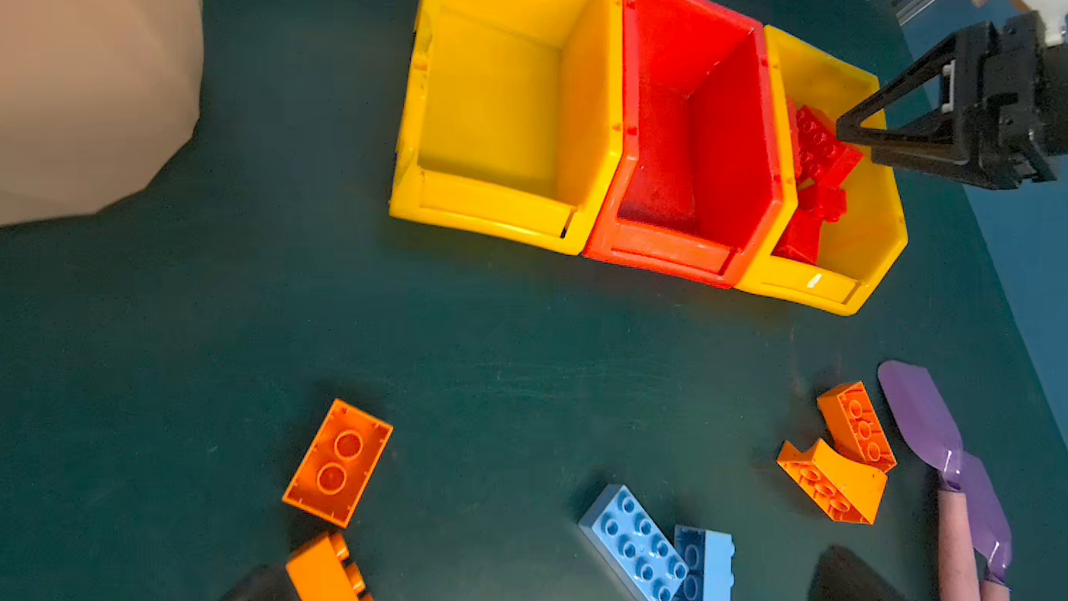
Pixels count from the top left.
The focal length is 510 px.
[request] For the sentence 'the end yellow bin at (510, 142) is ___ than the blue brick at (617, 524)', which word would give a wrong statement, bigger or smaller?
[reply] smaller
[request] If the end yellow bin at (510, 142) were set centered on the blue brick at (617, 524), would some of the blue brick at (617, 524) still show around it when seen from above?
[reply] no
